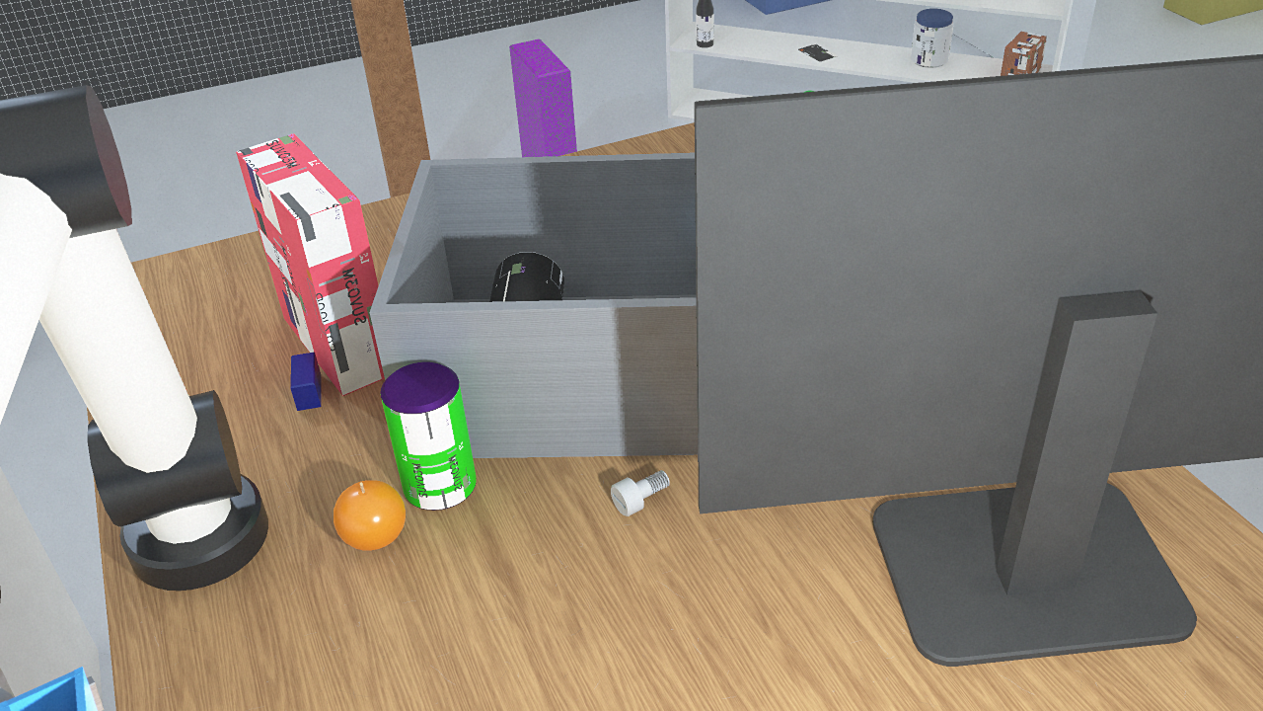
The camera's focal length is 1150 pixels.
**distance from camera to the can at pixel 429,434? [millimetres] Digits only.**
960

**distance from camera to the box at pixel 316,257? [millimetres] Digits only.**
1049

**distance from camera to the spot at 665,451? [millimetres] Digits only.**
1059

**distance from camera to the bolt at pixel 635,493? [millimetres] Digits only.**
988

